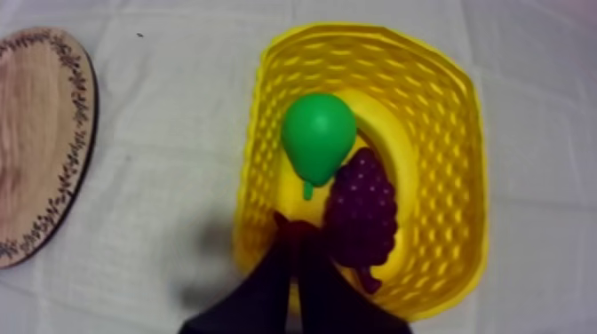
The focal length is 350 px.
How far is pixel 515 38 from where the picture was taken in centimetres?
41.9

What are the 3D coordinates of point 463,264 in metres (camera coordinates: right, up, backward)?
(0.117, -0.072, -0.235)

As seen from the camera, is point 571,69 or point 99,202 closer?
point 99,202

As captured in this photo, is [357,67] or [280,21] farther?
[280,21]

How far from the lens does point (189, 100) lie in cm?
33.2

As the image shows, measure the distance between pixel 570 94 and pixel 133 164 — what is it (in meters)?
0.592

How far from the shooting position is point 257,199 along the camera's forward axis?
0.784ft

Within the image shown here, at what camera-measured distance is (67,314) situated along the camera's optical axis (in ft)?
0.845

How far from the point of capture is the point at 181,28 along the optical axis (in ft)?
1.158

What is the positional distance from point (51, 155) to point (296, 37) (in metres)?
0.279

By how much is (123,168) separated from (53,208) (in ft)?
0.287

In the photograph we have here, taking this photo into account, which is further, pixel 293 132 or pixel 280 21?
pixel 280 21

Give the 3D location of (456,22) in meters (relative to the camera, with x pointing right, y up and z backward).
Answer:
(0.200, 0.198, -0.408)

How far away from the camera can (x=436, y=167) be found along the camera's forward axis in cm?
29.9

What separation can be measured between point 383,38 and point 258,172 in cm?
14.9

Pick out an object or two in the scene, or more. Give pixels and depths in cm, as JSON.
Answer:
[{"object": "yellow basket", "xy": [443, 115], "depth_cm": 29.4}, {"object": "pear", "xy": [318, 133], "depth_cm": 27.5}]

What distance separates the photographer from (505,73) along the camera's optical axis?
396 mm

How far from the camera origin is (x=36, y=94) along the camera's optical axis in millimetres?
308
